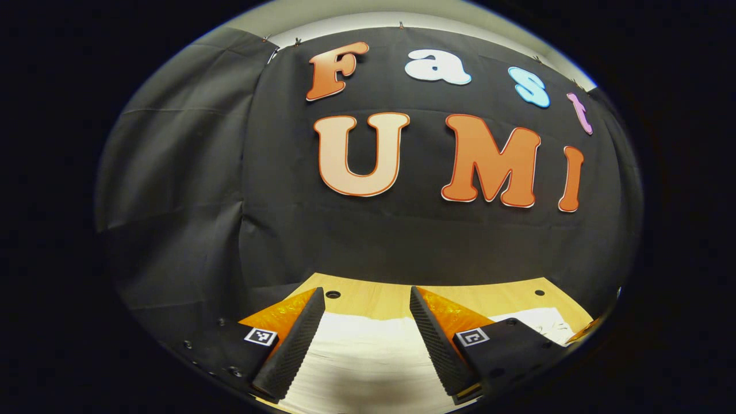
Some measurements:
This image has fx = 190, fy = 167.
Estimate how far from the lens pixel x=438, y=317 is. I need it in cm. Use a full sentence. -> From where the picture was taken, pixel x=438, y=317 is about 9.1 centimeters away.
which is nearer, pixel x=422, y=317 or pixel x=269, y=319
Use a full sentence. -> Between pixel x=422, y=317 and pixel x=269, y=319, the lens is nearest to pixel x=269, y=319.
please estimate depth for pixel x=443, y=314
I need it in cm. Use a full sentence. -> From where the picture was taken, pixel x=443, y=314 is about 9.4 centimeters away.
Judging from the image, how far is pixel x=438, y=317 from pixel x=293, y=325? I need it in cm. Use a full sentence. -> Pixel x=438, y=317 and pixel x=293, y=325 sit about 8.7 centimeters from each other.
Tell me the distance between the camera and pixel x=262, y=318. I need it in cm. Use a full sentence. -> Pixel x=262, y=318 sits 8.2 centimeters from the camera.
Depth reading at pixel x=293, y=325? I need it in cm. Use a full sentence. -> Pixel x=293, y=325 appears at a camera distance of 8.1 centimeters.
